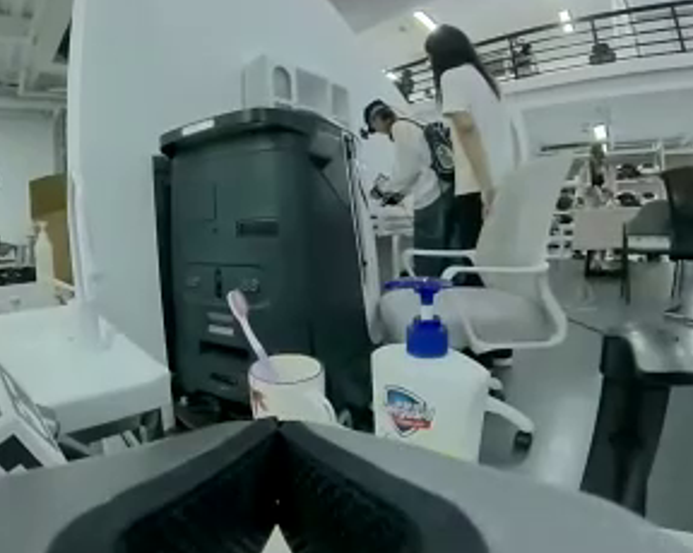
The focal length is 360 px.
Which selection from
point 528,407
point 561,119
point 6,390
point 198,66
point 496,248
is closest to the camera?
point 6,390

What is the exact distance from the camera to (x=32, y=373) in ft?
1.450

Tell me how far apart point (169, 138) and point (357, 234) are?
0.661 metres

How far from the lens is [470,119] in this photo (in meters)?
1.328

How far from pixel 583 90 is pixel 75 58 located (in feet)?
18.743

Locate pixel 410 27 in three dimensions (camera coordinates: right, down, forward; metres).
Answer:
(1.302, -4.451, 5.826)

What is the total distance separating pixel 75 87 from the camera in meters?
0.824

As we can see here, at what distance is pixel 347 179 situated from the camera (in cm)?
110.3

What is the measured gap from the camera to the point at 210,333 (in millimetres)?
1043

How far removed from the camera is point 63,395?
0.394 meters

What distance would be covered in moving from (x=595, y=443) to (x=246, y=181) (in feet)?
3.022

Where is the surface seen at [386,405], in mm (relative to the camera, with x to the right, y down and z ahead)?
(32, 98, 275)

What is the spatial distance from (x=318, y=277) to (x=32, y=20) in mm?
2998

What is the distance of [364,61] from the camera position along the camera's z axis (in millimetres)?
3379

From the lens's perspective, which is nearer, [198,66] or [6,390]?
[6,390]

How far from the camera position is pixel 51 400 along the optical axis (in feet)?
1.238

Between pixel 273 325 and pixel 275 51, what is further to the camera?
pixel 275 51

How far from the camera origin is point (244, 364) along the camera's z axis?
3.308ft

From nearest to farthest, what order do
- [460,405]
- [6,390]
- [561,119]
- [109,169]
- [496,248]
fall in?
[6,390] → [460,405] → [109,169] → [496,248] → [561,119]

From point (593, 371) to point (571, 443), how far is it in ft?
2.146

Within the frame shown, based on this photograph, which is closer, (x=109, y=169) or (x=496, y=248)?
(x=109, y=169)

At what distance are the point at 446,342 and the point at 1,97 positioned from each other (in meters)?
4.608

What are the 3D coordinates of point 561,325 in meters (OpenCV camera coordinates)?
(0.593, 0.139, 0.964)
